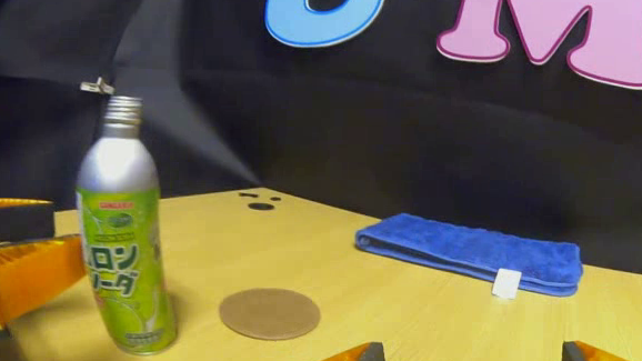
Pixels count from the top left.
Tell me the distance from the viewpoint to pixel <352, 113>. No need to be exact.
73 cm
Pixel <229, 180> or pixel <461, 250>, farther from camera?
Pixel <229, 180>
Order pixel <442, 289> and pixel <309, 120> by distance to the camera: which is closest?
Pixel <442, 289>
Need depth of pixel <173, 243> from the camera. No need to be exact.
51 cm
